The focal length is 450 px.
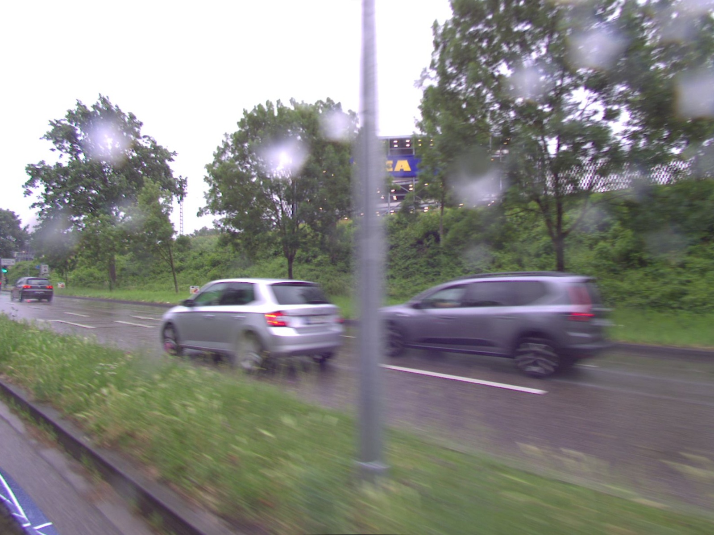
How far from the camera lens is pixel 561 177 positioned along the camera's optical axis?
14085 mm

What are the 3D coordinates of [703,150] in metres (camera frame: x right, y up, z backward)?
(14.19, 4.64, -18.15)

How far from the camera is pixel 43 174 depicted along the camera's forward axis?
47.1m

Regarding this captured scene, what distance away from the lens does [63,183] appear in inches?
1920

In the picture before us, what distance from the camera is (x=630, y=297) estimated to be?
6167 millimetres

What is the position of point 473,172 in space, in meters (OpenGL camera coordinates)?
(3.43, 2.72, -13.08)

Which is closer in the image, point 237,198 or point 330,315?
point 330,315

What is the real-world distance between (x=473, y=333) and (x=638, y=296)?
8.29 feet

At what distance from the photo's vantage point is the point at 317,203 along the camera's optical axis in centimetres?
2320

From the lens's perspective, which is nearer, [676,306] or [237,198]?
[676,306]

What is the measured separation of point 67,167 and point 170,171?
10.5 metres

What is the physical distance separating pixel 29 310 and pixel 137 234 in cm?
937

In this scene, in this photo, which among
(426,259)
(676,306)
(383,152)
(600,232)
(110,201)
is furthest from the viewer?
(110,201)

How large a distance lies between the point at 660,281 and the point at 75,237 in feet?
153

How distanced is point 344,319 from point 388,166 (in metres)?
4.02

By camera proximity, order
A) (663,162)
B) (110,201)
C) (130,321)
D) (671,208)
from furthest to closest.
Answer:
(110,201)
(130,321)
(671,208)
(663,162)

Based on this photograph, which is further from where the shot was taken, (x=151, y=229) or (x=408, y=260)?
(x=151, y=229)

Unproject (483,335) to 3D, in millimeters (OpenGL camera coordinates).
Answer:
(2132, -1113, -7485)

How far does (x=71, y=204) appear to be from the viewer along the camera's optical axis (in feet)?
157

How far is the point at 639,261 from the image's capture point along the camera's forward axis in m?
18.6

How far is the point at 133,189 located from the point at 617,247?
155ft

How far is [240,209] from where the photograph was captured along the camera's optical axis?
24337 millimetres

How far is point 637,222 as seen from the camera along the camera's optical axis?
21.9 meters
